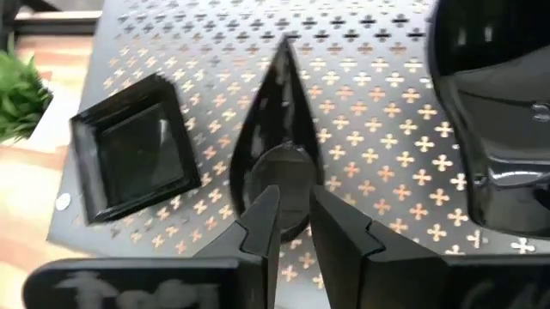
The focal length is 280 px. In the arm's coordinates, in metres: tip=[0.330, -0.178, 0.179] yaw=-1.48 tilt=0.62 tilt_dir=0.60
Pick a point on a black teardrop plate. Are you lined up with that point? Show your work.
Black teardrop plate: at (279, 154)
Spot straight below the gripper: (318, 199)
Offset right in the picture: about -0.016 m
Offset up in the picture: about 0.023 m
Picture right, in the arm's axes = (cos(yaw), sin(yaw)) = (cos(-1.48), sin(-1.48)) = (0.091, -0.996)
Picture up, in the arm's axes = (-sin(yaw), cos(yaw)) = (0.996, 0.091)
Move = offset right * picture right + offset up * picture up = -0.016 * (0.091, -0.996) + 0.023 * (0.996, 0.091) = (0.021, 0.018) m
Target = tip + move = (0.330, -0.178) + (0.021, 0.018) = (0.351, -0.160) m
Distance to move = sqrt(0.021^2 + 0.018^2) = 0.028 m
Lined up (within 0.02 m)? 0.028 >= 0.02, so no
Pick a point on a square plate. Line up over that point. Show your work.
Square plate: at (137, 159)
Spot straight below the gripper: (318, 199)
Offset right in the picture: about -0.094 m
Offset up in the picture: about 0.023 m
Picture right, in the arm's axes = (cos(yaw), sin(yaw)) = (cos(-1.48), sin(-1.48)) = (0.091, -0.996)
Picture up, in the arm's axes = (-sin(yaw), cos(yaw)) = (0.996, 0.091)
Move = offset right * picture right + offset up * picture up = -0.094 * (0.091, -0.996) + 0.023 * (0.996, 0.091) = (0.014, 0.096) m
Target = tip + move = (0.330, -0.178) + (0.014, 0.096) = (0.344, -0.082) m
Distance to move = sqrt(0.014^2 + 0.096^2) = 0.097 m
Already lined up (within 0.02 m)? 0.097 >= 0.02, so no
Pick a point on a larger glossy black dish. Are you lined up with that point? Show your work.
Larger glossy black dish: at (490, 112)
Spot straight below the gripper: (318, 199)
Offset right in the picture: about 0.077 m
Offset up in the picture: about 0.037 m
Picture right, in the arm's axes = (cos(yaw), sin(yaw)) = (cos(-1.48), sin(-1.48)) = (0.091, -0.996)
Picture up, in the arm's axes = (-sin(yaw), cos(yaw)) = (0.996, 0.091)
Move = offset right * picture right + offset up * picture up = 0.077 * (0.091, -0.996) + 0.037 * (0.996, 0.091) = (0.044, -0.073) m
Target = tip + move = (0.330, -0.178) + (0.044, -0.073) = (0.374, -0.251) m
Distance to move = sqrt(0.044^2 + (-0.073)^2) = 0.085 m
Lined up (within 0.02 m)? 0.085 >= 0.02, so no
